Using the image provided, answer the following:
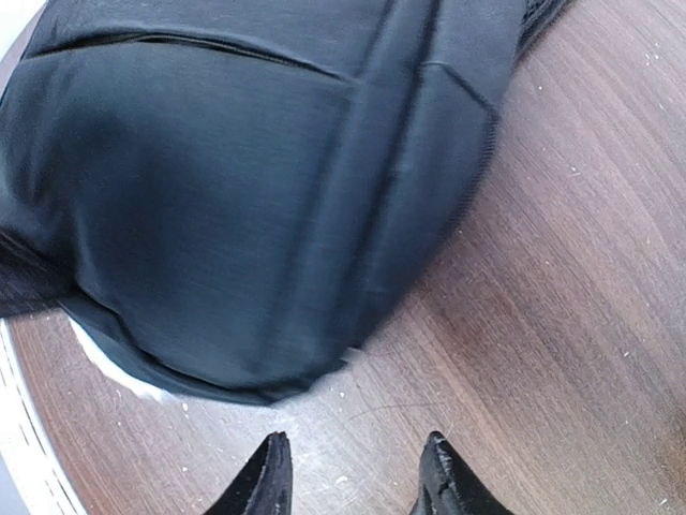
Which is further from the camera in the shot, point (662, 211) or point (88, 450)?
point (88, 450)

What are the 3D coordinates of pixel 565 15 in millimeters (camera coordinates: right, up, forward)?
(139, 153, 168)

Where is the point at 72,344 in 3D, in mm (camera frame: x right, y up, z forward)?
(-213, -69, 219)

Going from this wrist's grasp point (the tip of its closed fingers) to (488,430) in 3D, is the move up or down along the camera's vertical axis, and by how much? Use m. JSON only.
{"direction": "down", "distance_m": 0.031}

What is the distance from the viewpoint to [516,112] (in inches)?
6.69

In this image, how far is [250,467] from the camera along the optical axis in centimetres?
7.2

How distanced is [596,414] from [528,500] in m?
0.06

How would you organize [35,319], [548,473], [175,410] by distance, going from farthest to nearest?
[35,319]
[175,410]
[548,473]

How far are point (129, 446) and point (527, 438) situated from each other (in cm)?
25.1

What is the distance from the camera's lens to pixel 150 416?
0.643 ft

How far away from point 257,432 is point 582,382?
173 millimetres

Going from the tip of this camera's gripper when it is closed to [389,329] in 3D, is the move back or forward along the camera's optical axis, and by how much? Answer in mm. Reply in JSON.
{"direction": "forward", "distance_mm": 80}

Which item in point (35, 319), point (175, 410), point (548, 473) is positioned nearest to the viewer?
point (548, 473)

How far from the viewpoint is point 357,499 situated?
0.16m

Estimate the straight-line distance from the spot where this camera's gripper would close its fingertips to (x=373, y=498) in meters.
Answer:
0.10

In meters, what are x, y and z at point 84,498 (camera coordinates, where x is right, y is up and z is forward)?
(-0.227, -0.209, 0.205)

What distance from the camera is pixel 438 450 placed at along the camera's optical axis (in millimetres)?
78

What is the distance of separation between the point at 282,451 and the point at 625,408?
0.17m

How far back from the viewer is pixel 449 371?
0.536ft

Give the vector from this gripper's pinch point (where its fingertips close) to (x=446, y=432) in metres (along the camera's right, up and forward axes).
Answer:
(0.046, -0.032, 0.068)

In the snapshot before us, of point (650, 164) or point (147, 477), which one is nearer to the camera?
point (650, 164)

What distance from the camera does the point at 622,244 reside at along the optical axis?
0.15 meters

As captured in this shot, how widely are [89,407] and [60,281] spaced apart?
0.473 ft

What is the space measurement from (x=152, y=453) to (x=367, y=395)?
0.15 meters

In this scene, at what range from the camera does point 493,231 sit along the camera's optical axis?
0.17 m

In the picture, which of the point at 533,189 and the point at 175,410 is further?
the point at 175,410

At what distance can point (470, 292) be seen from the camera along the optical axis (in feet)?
0.54
